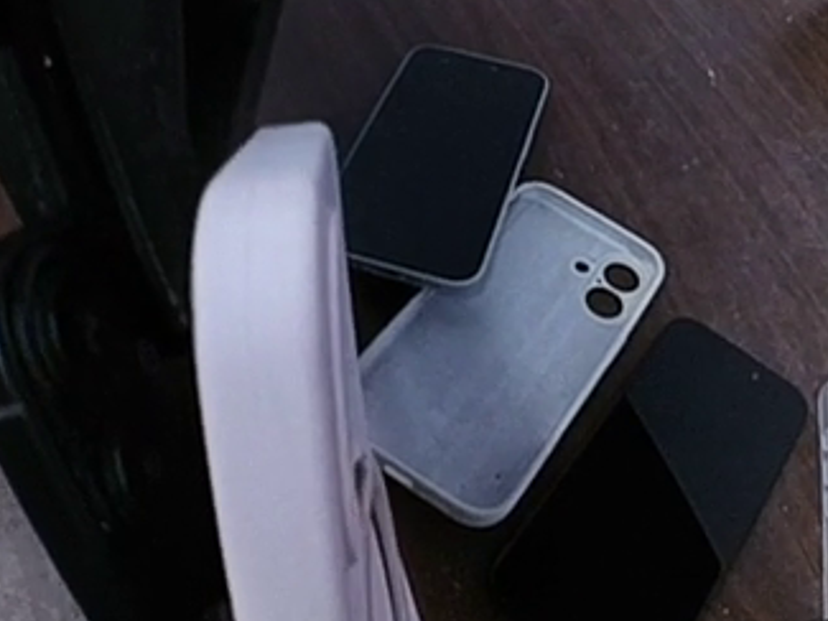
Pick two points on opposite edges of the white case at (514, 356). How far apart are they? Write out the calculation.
Real size ≈ 7.5 cm
Edges: (422, 294), (582, 402)
Size in pixels = √((582 − 422)² + (402 − 294)²) = 193 px
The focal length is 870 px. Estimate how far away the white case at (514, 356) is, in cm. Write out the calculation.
Distance from the camera = focal length × real size ÷ size in pixels = 870 × 7.5 ÷ 193 = 33.8 cm
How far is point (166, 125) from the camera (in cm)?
10.7
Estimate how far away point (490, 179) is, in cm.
37.0
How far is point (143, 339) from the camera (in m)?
0.104
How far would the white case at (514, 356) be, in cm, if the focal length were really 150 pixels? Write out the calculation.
Distance from the camera = focal length × real size ÷ size in pixels = 150 × 7.5 ÷ 193 = 5.8 cm
